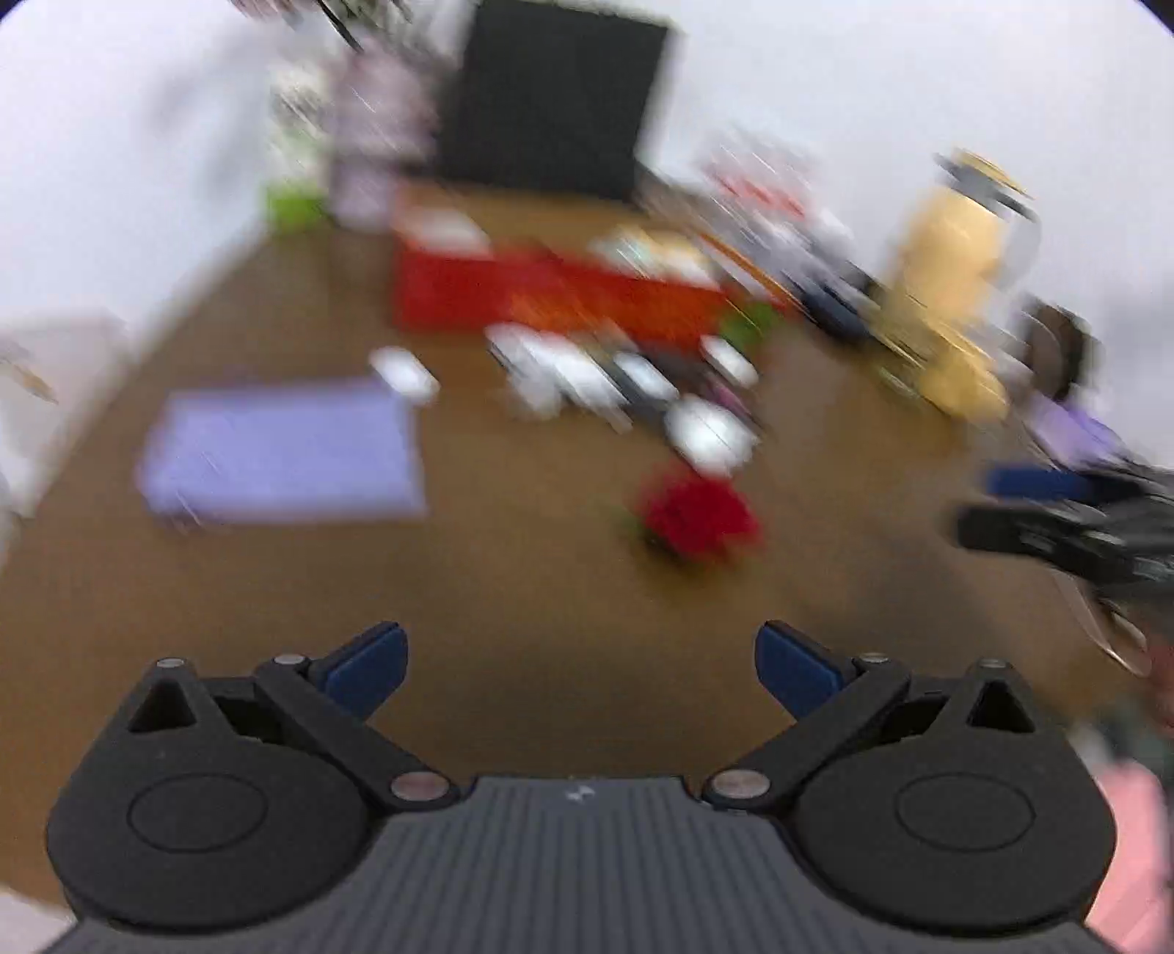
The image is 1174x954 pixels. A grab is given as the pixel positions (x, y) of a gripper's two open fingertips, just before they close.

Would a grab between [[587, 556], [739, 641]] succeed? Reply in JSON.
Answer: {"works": false, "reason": "misses"}

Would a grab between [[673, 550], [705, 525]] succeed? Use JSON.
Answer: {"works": false, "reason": "too_narrow"}

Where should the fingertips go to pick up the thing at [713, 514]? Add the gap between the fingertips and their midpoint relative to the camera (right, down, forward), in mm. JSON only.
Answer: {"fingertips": [[622, 504], [761, 570]], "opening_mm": 78, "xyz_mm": [55, 23, 269]}

